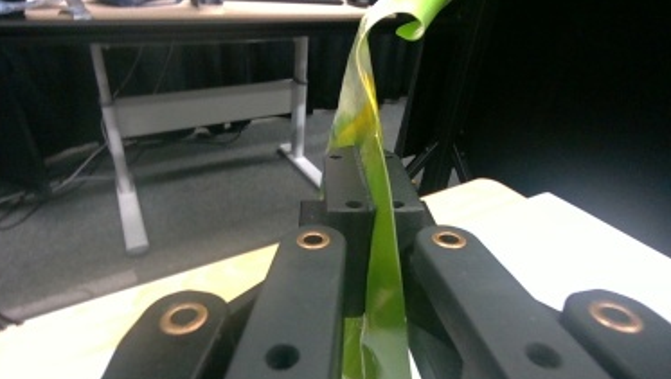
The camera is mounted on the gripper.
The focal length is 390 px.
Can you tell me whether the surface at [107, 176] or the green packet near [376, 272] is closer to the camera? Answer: green packet near [376, 272]
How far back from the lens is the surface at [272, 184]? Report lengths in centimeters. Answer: 171
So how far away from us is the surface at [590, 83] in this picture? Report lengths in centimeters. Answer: 105
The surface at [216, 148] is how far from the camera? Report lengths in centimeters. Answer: 195
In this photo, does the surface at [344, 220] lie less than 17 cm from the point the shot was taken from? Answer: yes
